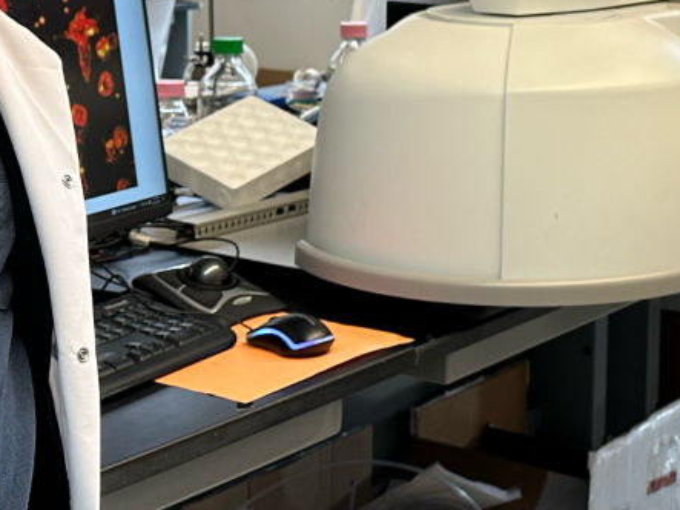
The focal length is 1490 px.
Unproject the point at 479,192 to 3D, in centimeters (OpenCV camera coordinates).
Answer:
(16, -7, 168)

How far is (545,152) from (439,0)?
1.67 m

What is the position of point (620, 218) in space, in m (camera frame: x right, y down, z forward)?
(0.32, -0.04, 1.69)

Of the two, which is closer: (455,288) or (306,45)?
(455,288)

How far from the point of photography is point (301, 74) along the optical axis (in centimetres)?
333

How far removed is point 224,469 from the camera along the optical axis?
1515 mm

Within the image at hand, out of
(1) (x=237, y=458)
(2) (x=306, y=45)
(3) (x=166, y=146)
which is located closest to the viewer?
(1) (x=237, y=458)

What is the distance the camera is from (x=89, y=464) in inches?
47.8

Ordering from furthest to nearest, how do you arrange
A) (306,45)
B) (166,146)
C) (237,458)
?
1. (306,45)
2. (166,146)
3. (237,458)

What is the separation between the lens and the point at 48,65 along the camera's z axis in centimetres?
123

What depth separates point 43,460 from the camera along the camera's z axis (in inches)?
48.8

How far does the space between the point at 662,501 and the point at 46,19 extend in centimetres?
148

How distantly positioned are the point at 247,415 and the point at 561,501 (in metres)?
1.26

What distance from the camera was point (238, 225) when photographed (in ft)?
7.08

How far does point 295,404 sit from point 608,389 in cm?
131

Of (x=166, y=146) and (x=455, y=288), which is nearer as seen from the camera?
(x=455, y=288)

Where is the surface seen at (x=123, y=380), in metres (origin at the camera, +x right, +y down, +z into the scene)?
(-0.21, 0.12, 1.52)

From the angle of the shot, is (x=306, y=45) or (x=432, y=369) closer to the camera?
(x=432, y=369)

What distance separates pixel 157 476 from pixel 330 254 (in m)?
0.46

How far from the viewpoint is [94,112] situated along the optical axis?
1.87 m

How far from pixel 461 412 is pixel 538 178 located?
1244mm

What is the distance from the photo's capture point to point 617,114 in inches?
66.1

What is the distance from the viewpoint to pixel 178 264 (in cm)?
194
